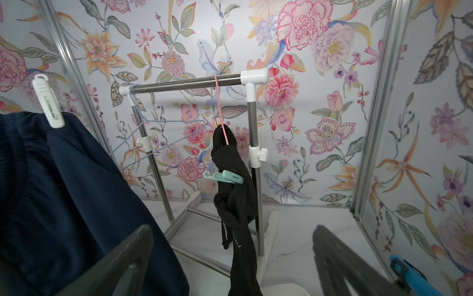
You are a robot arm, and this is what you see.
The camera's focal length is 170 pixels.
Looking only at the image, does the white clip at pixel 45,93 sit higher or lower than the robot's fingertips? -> Higher.
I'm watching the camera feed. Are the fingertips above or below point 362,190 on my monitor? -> Below.
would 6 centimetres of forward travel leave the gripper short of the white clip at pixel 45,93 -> Yes.
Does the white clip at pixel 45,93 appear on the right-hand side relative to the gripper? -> No.
